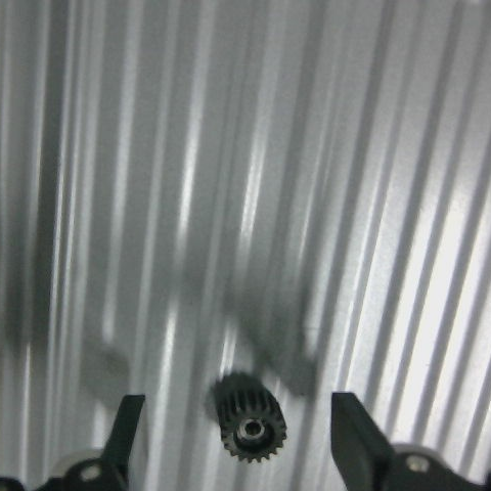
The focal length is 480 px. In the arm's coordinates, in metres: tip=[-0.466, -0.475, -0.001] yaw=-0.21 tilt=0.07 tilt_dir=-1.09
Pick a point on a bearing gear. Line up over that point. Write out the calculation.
Bearing gear: at (251, 430)
Spot straight below the gripper: (237, 416)
Gap right in the image ≈ 0.004 m
Gap up in the image ≈ -0.003 m
Image right, in the arm's axes = (cos(yaw), sin(yaw)) = (cos(-0.21), sin(-0.21)) = (0.978, -0.208)
Image up, in the arm's axes = (-sin(yaw), cos(yaw)) = (0.208, 0.978)
Move = gap right * image right + gap up * image up = 0.004 * (0.978, -0.208) + (-0.003) * (0.208, 0.978) = (0.003, -0.004) m
Target = tip + move = (-0.466, -0.475) + (0.003, -0.004) = (-0.463, -0.479) m
Length of the move = sqrt(0.003^2 + (-0.004)^2) = 0.005 m
Already lined up (within 0.02 m)? 0.005 < 0.02, so yes
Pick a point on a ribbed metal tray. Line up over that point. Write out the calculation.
Ribbed metal tray: at (180, 206)
Spot straight below the gripper: (237, 416)
Gap right in the image ≈ -0.017 m
Gap up in the image ≈ 0.072 m
Image right, in the arm's axes = (cos(yaw), sin(yaw)) = (cos(-0.21), sin(-0.21)) = (0.978, -0.208)
Image up, in the arm's axes = (-sin(yaw), cos(yaw)) = (0.208, 0.978)
Move = gap right * image right + gap up * image up = -0.017 * (0.978, -0.208) + 0.072 * (0.208, 0.978) = (-0.002, 0.074) m
Target = tip + move = (-0.466, -0.475) + (-0.002, 0.074) = (-0.468, -0.401) m
Length of the move = sqrt((-0.002)^2 + 0.074^2) = 0.074 m
Already lined up (within 0.02 m)? 0.074 >= 0.02, so no
